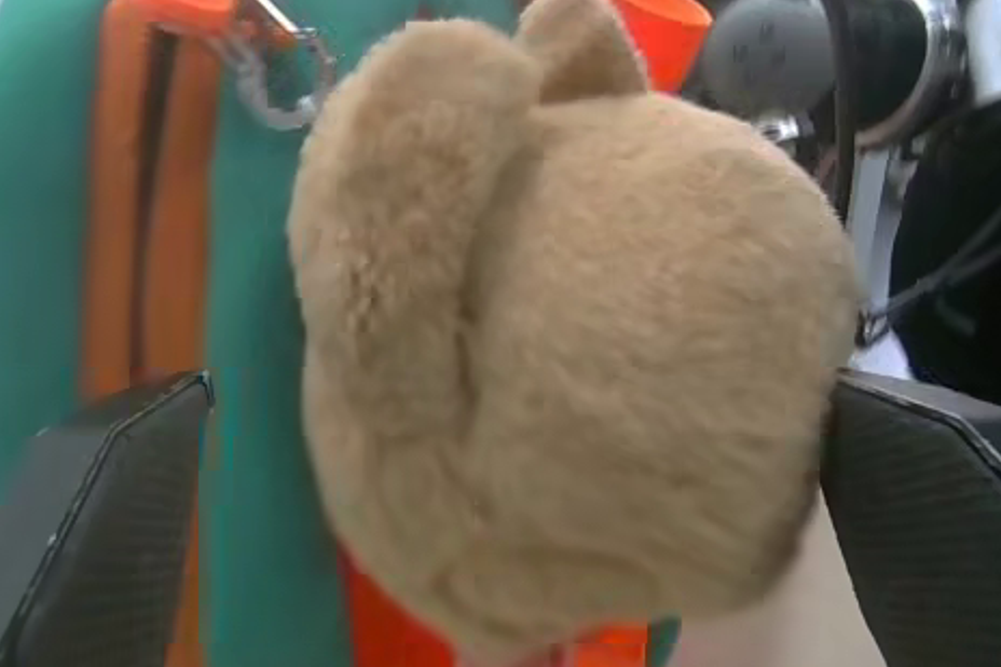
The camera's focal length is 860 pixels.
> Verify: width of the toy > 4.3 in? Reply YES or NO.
NO
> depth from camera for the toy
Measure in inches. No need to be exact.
3 in
